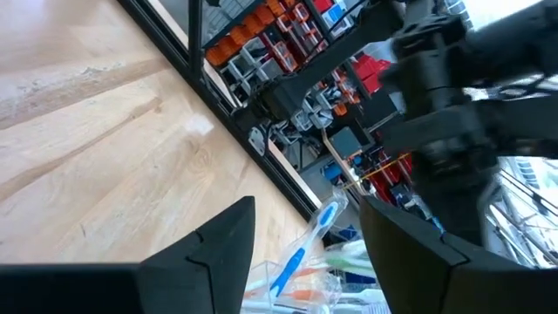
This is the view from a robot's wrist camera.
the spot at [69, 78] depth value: 32 cm
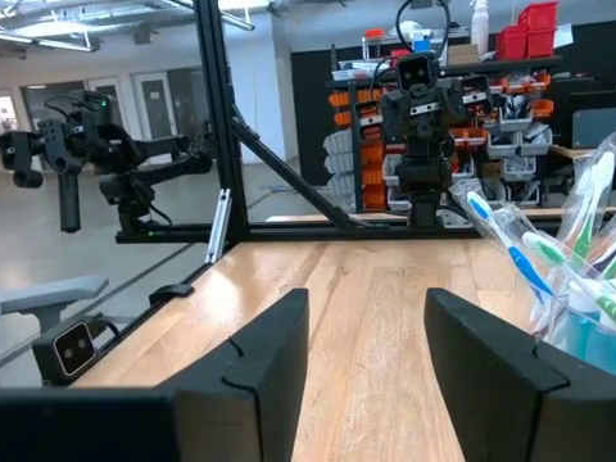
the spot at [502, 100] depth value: 207 cm
